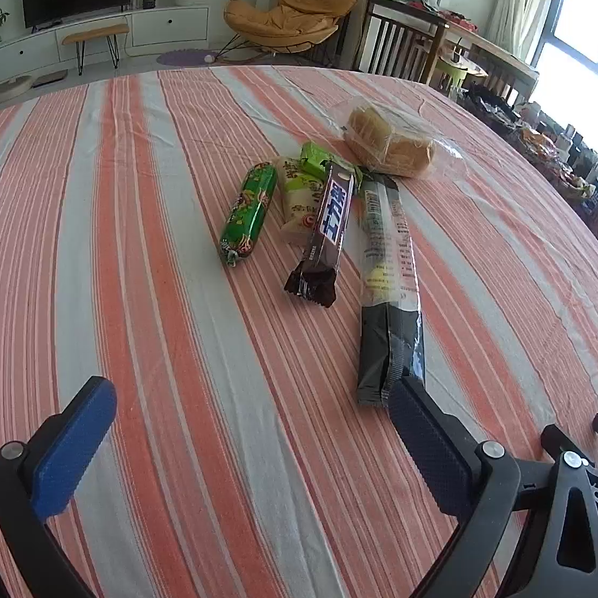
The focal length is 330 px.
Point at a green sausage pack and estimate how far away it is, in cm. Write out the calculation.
Location: (249, 214)
Endpoints: (232, 207), (264, 220)
Span in pixels = √((264 − 232)² + (220 − 207)²) = 35 px
Actual span ≈ 2.2 cm
Depth = focal length × actual span / span in pixels = 330 × 2.2 / 35 = 20.7 cm
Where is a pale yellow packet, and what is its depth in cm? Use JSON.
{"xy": [296, 202], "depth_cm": 22.1}
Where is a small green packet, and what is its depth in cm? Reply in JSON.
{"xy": [315, 160], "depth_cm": 25.0}
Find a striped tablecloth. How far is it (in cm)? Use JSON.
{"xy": [150, 249], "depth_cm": 20.6}
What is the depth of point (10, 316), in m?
0.164
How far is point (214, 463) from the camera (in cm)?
13.4
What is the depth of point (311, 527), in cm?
11.7
